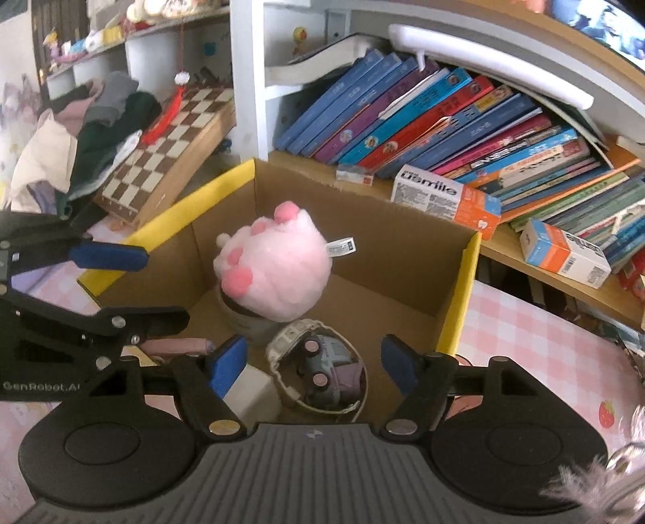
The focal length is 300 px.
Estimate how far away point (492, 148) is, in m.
0.313
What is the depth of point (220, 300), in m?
0.258
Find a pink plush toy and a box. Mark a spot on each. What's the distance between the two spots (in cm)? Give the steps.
Pink plush toy: pixel (274, 266), depth ~ 20.4 cm
Box: pixel (426, 192), depth ~ 34.9 cm
Difference across the image ~ 19.3 cm
Depth difference = 34.9 - 20.4 = 14.5 cm
Straight-line distance = sqrt(difference across the image**2 + depth difference**2) = sqrt(19.3**2 + 14.5**2) = 24.1 cm
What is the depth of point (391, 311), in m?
0.309
